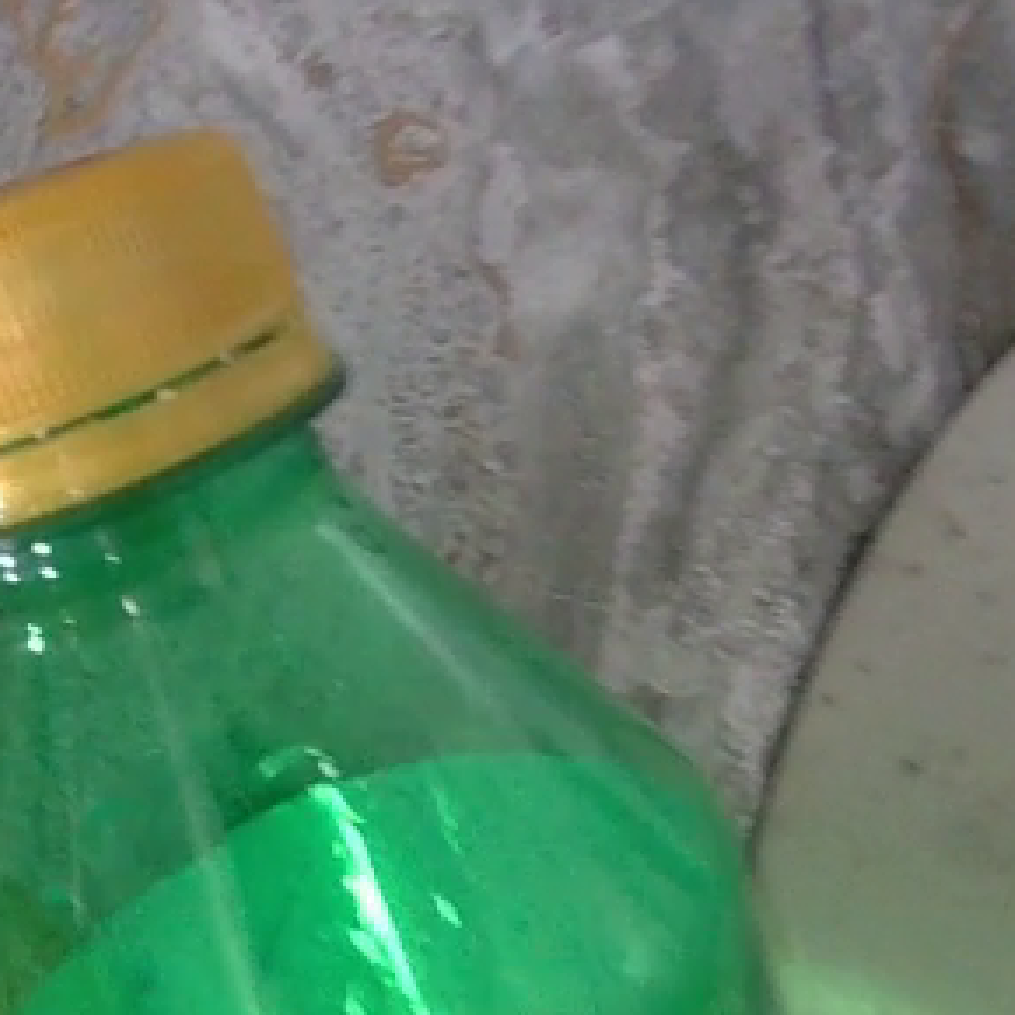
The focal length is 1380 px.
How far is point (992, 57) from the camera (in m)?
0.175
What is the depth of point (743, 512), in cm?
16.0
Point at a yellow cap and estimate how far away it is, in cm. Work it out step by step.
Position in the image: (68, 337)
Endpoints: (7, 188), (126, 487)
Size in the image = sqrt((126 - 7)^2 + (487 - 188)^2) = 322 px
Physical size ≈ 1.8 cm
Distance = focal length * physical size / size in the image = 1380 * 1.8 / 322 = 7.7 cm
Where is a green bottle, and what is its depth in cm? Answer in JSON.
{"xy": [306, 974], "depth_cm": 7.7}
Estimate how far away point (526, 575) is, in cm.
14.6
